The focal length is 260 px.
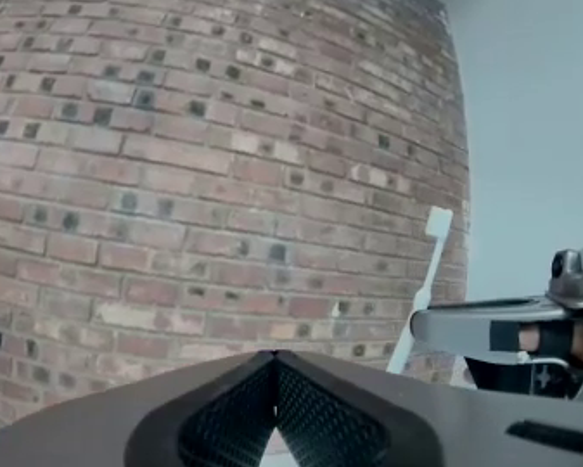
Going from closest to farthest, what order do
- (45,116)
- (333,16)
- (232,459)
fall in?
(232,459) → (45,116) → (333,16)

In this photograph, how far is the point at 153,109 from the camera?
49.0 cm

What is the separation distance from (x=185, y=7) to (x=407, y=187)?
78.6cm

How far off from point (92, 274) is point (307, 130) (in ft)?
1.906

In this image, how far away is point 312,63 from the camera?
0.640m

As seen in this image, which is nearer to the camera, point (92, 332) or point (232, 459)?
point (232, 459)

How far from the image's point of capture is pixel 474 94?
0.855 meters

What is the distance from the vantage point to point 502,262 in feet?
2.407

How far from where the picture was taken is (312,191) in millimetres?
619

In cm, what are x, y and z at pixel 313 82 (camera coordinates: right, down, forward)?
(6.4, -40.2, 63.8)

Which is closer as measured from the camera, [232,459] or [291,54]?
[232,459]

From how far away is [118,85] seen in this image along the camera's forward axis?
1.512 ft

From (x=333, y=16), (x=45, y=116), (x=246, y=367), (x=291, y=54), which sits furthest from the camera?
(x=333, y=16)

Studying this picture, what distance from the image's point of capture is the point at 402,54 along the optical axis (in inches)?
30.62

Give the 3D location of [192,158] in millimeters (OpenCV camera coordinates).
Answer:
(-208, -161, 520)

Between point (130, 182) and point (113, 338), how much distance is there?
1.061 ft

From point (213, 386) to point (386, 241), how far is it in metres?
0.687

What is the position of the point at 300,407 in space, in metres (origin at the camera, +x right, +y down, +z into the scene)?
(0.004, 0.061, 0.082)

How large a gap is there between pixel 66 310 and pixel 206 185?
394 millimetres

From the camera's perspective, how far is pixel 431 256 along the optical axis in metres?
0.759

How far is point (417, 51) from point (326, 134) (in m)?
0.598

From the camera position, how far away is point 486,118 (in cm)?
81.6

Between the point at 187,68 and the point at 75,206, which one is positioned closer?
the point at 75,206
